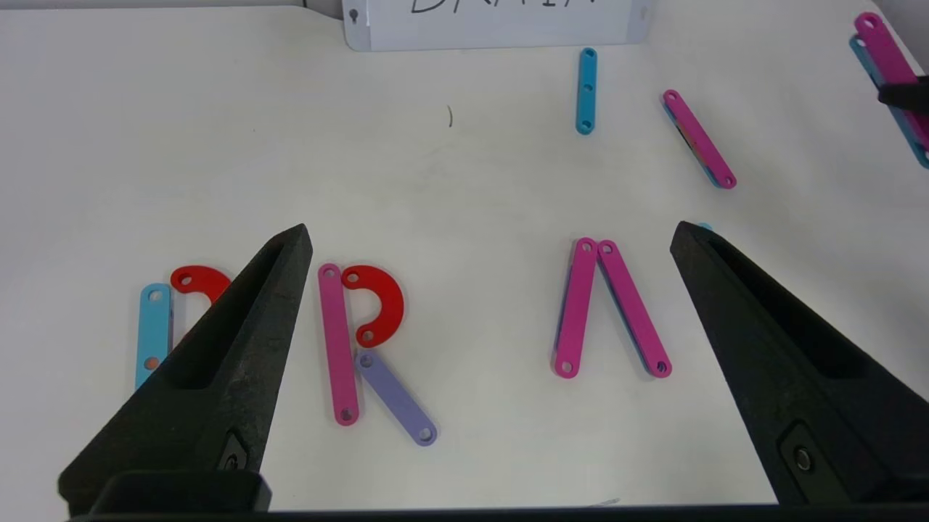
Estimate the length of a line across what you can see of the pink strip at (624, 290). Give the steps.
Actual size ≈ 13.0 cm
Edge pixels: (602, 242), (664, 377)
Size in the image = √((664 − 602)² + (377 − 242)²) = 149 px
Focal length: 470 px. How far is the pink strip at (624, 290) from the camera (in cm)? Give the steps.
Distance from the camera = focal length × actual size / size in the image = 470 × 13.0 / 149 = 41.0 cm
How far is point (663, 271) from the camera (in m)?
0.450
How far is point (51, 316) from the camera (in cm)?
34.7
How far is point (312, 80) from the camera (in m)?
0.479
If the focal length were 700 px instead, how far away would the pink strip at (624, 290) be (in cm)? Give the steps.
Distance from the camera = focal length × actual size / size in the image = 700 × 13.0 / 149 = 61.1 cm
